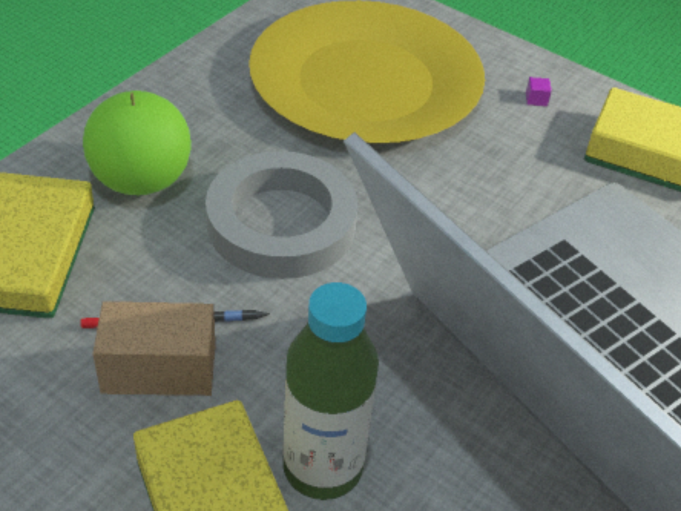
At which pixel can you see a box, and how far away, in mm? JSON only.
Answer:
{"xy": [155, 349], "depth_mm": 625}

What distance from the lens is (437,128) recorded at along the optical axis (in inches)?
32.85

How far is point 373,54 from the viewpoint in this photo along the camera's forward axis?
0.924 meters

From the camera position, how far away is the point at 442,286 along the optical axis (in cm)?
61.1

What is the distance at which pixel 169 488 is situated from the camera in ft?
1.872

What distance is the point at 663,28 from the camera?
7.911 feet

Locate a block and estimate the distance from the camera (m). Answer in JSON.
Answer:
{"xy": [539, 91], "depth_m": 0.880}

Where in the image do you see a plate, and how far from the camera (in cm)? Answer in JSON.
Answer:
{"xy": [367, 71], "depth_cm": 90.6}

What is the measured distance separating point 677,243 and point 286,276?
303mm

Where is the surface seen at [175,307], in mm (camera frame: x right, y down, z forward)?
(-108, 34, 649)

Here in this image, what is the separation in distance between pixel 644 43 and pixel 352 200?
5.954 feet

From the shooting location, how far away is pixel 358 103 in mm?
872

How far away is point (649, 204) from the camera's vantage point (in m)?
0.812

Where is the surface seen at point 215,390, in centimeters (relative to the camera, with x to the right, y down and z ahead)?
(-8.3, 9.0, 66.0)

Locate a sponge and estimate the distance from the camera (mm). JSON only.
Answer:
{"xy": [217, 505], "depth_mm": 565}

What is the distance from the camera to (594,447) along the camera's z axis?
1.876 feet
